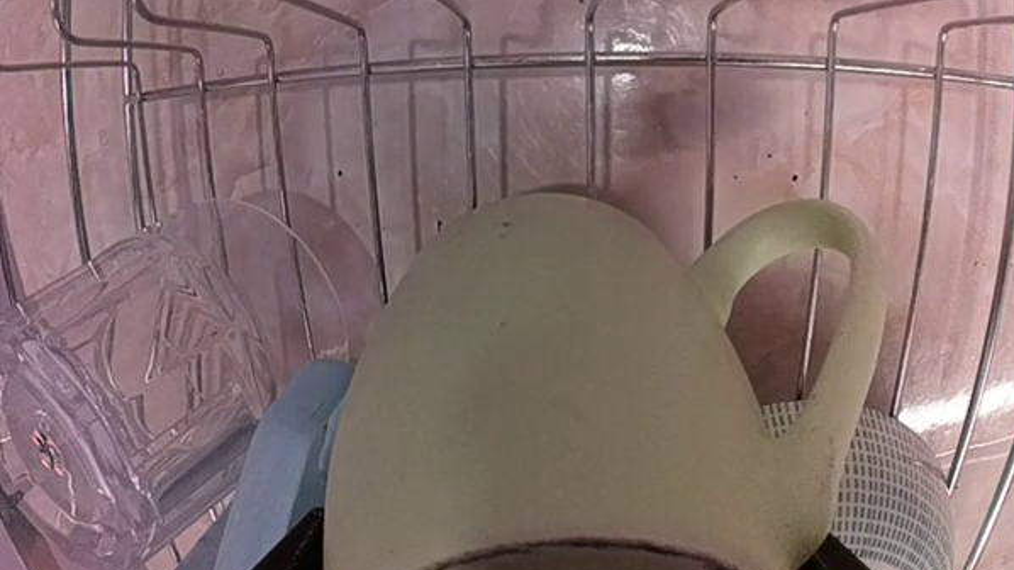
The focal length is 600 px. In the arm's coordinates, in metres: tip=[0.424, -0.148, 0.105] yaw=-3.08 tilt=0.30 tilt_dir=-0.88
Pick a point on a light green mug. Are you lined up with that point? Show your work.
Light green mug: at (560, 469)
Going straight down, the gripper lands at: (603, 339)
Error right in the image ≈ 0.005 m (measured in the arm's xy plane; from this camera angle, the point appears left of the landing spot)
Error up in the image ≈ 0.029 m (measured in the arm's xy plane; from this camera angle, the point appears below the landing spot)
Image right, in the arm's axes = (cos(yaw), sin(yaw)) = (cos(-3.08), sin(-3.08)) = (-0.998, -0.062)
Image up, in the arm's axes = (-sin(yaw), cos(yaw)) = (0.062, -0.998)
Move = error right × image right + error up × image up = 0.005 × (-0.998, -0.062) + 0.029 × (0.062, -0.998) = (-0.003, -0.029) m
Target = tip + move = (0.424, -0.148) + (-0.003, -0.029) = (0.421, -0.177) m
Length of the move = √((-0.003)² + (-0.029)²) = 0.029 m
Lined up (within 0.02 m)? 0.029 ≥ 0.02, so no
